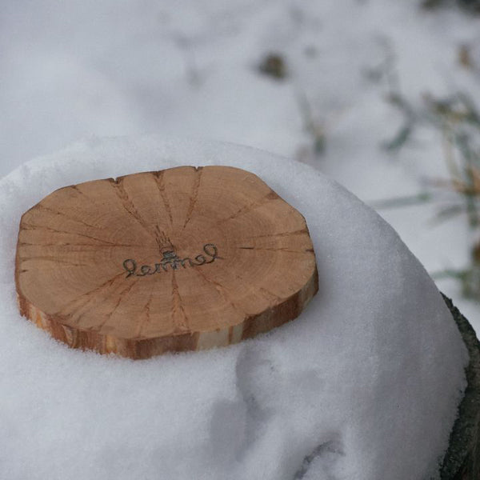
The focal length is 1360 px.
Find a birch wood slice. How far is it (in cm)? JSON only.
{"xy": [164, 262], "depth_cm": 89.4}
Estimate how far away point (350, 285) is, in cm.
91.1
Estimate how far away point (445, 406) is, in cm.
92.6
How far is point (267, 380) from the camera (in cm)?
85.0
